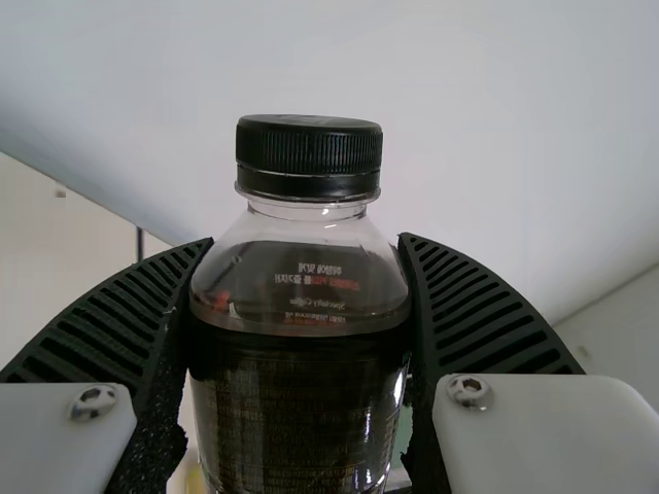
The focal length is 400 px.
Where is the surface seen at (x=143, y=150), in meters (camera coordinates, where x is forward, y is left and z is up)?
(0.582, 0.271, 0.131)

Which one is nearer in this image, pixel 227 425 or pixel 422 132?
pixel 227 425

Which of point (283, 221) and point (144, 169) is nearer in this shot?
point (283, 221)

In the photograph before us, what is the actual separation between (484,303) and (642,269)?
213.0 cm

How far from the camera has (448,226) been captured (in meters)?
1.002

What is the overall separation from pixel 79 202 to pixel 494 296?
27.41 inches

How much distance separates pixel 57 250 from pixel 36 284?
64 mm

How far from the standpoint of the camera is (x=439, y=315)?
0.302ft

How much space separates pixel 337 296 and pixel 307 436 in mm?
34

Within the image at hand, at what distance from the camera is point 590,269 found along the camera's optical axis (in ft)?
5.276

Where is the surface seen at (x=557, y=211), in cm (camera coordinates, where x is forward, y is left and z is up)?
(106.7, -60.9, 7.8)

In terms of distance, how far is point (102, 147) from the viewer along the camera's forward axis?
565 millimetres

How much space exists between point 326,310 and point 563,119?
810 millimetres

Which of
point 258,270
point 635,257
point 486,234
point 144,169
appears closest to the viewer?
point 258,270

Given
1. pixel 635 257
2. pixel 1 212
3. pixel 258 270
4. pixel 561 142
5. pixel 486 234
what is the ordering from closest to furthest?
1. pixel 258 270
2. pixel 1 212
3. pixel 561 142
4. pixel 486 234
5. pixel 635 257

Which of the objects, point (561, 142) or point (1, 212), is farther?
point (561, 142)

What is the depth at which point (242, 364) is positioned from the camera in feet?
0.294

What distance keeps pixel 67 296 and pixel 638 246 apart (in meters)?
1.765

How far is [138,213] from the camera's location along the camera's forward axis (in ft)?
2.322

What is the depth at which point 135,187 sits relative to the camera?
0.650 m

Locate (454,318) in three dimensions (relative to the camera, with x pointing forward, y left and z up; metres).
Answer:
(0.090, -0.028, -0.017)

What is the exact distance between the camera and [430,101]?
621mm

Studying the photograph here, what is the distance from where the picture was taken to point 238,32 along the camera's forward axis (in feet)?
1.514
